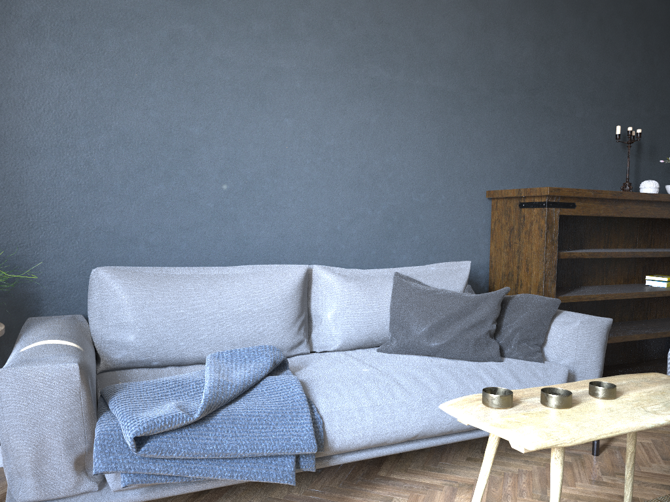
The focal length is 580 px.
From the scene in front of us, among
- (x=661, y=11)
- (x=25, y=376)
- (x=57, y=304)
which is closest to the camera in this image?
(x=25, y=376)

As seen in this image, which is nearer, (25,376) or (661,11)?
(25,376)

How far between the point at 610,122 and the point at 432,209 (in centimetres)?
147

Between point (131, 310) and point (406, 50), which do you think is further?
point (406, 50)

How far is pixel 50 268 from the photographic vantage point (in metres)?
2.31

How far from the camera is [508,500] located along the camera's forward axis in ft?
6.75

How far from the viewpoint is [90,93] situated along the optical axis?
7.64 feet

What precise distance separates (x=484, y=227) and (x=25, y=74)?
7.68 feet

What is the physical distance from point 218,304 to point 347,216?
0.92 m

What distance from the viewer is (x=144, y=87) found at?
2.42m

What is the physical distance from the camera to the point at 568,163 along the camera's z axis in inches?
139

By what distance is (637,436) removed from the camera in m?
2.72

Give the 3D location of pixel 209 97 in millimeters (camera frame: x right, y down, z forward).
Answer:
(-549, -716, 2542)

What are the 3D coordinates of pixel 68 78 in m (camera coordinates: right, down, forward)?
(-1.05, -0.72, 2.29)

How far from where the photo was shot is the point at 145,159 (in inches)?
96.1

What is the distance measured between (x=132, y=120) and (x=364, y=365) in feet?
4.54

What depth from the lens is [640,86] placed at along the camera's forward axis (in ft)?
12.4

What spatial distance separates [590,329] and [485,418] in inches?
52.6

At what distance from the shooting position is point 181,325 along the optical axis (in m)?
2.15

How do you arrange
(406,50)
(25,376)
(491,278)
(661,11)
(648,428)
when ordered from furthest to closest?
1. (661,11)
2. (491,278)
3. (406,50)
4. (25,376)
5. (648,428)

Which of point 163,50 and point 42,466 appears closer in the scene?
point 42,466

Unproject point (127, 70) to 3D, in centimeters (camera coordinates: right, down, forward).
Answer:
(-85, -78, 239)

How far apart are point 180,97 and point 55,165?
1.91ft
